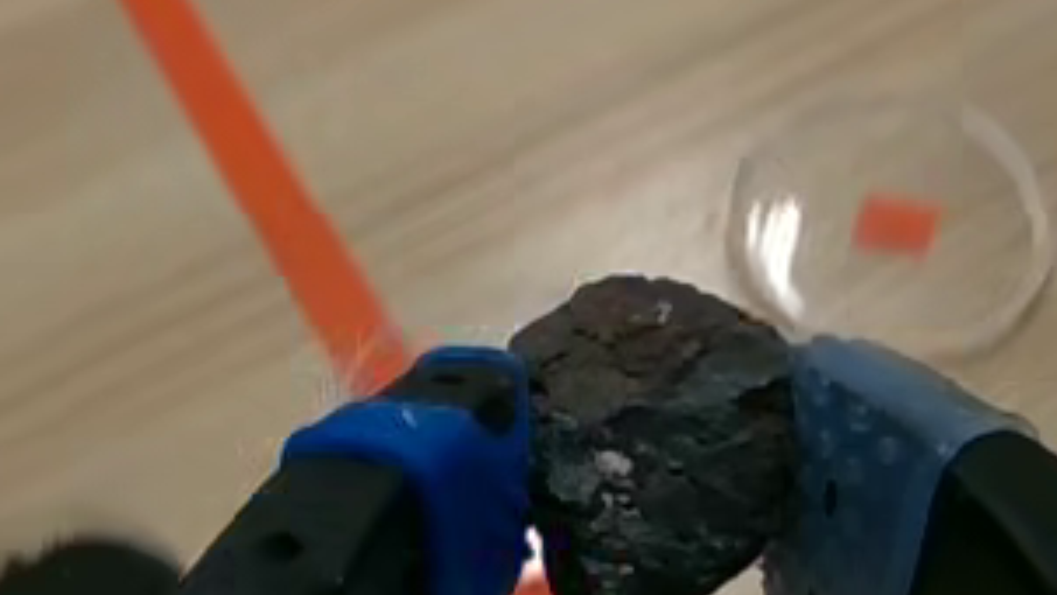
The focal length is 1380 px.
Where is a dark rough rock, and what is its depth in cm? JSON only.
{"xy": [659, 383], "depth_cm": 14.6}
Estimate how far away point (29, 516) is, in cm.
36.1
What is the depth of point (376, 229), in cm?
40.4
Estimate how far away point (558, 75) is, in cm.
43.1
